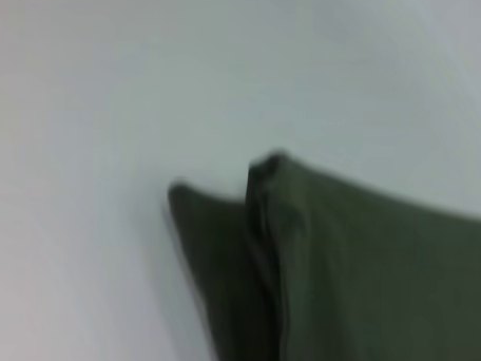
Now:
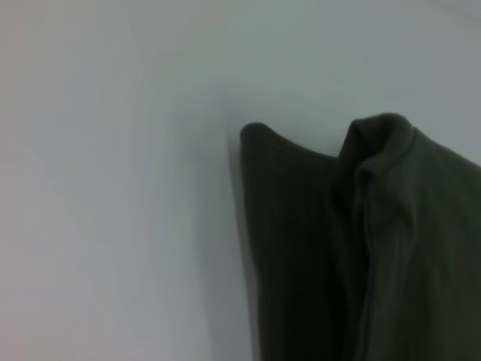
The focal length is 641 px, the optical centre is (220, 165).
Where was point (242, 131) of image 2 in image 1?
[168, 188]
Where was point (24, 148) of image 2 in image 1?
[3, 226]
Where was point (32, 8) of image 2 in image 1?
out of view
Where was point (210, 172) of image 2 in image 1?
[152, 222]
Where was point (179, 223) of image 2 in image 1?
[135, 262]
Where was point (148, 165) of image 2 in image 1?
[101, 224]
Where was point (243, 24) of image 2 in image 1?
[155, 112]
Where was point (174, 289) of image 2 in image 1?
[141, 309]
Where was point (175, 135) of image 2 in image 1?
[118, 199]
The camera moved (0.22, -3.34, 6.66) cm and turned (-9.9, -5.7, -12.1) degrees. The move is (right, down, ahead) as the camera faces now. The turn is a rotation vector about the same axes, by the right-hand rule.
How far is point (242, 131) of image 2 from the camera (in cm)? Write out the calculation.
Same point in image 1: (168, 188)
Lens distortion: small
Without the rotation = (168, 188) rotated by (9.9, 5.7, 12.1) degrees = (239, 73)
Parallax in y = 73 - 131 = -58 px
Pixels from centre = 73 - 165 = -92 px
Depth = (focal length * move down - pixels from centre * move ahead) / parallax = (641 * (-3.34) - (-92) * 6.66) / (-58) = (-2140.94 - (-612.72)) / (-58) = -1528.22 / (-58) = 26.3 cm
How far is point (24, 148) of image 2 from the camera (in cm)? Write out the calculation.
Same point in image 1: (3, 226)
Lens distortion: small
Without the rotation = (3, 226) rotated by (9.9, 5.7, 12.1) degrees = (75, 76)
Parallax in y = 76 - 148 = -72 px
Pixels from centre = 76 - 165 = -89 px
Depth = (focal length * move down - pixels from centre * move ahead) / parallax = (641 * (-3.34) - (-89) * 6.66) / (-72) = (-2140.94 - (-592.74)) / (-72) = -1548.2 / (-72) = 21.5 cm
